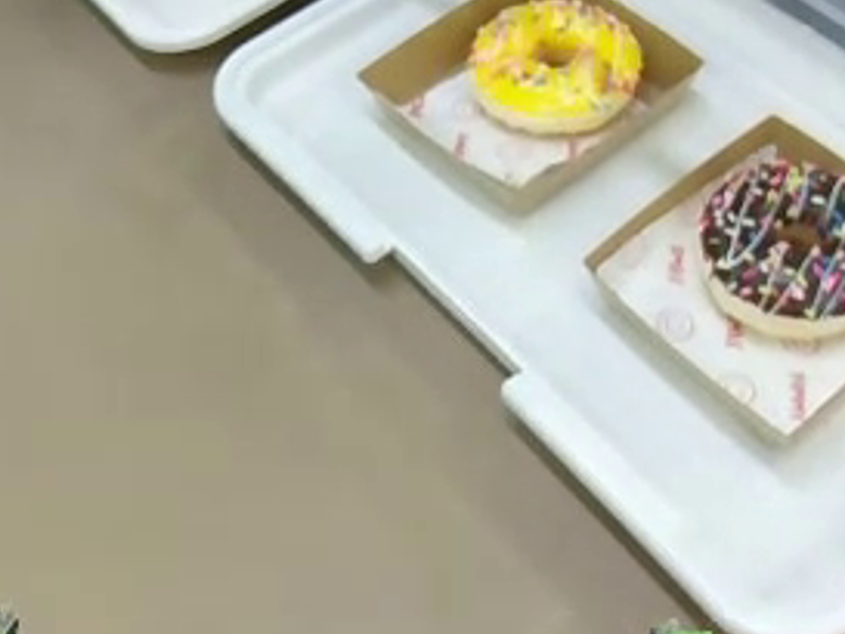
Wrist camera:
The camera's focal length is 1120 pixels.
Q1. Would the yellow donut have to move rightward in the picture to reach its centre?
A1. no

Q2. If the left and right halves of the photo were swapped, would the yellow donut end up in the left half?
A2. yes

